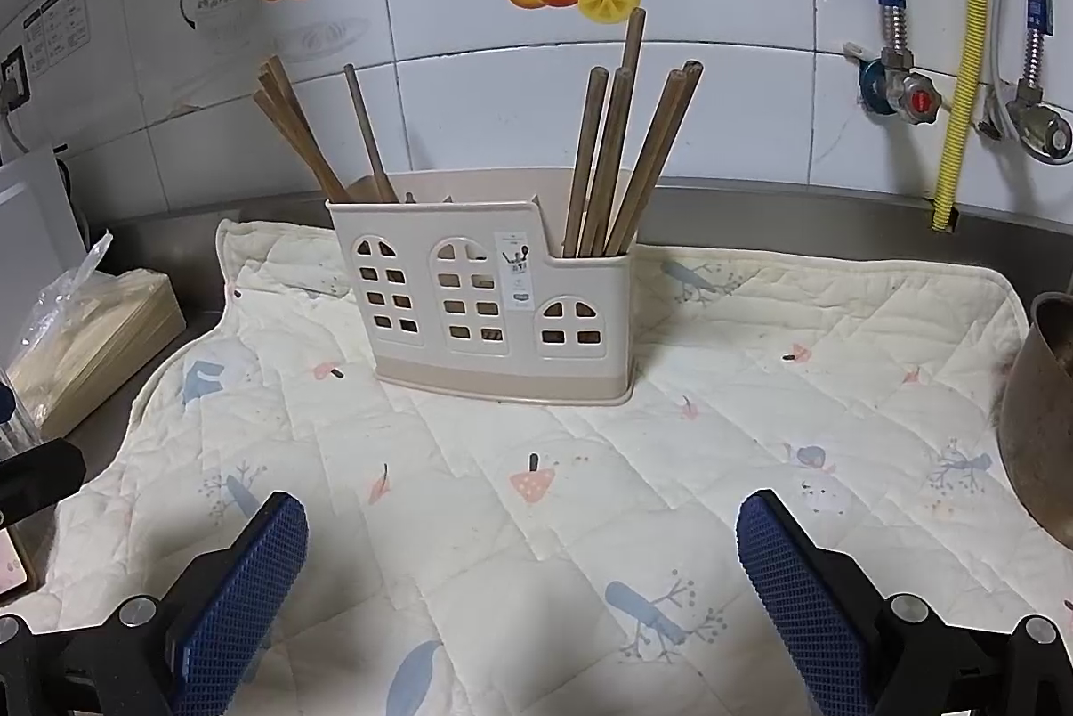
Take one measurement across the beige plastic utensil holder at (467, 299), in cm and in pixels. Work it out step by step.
Actual size ~ 15.4 cm
Edge pixels: (479, 170), (481, 396)
Apparent size = sqrt((481 - 479)**2 + (396 - 170)**2) = 226 px
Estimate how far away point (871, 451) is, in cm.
28.9
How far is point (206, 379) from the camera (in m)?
0.410
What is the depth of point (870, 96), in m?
0.318
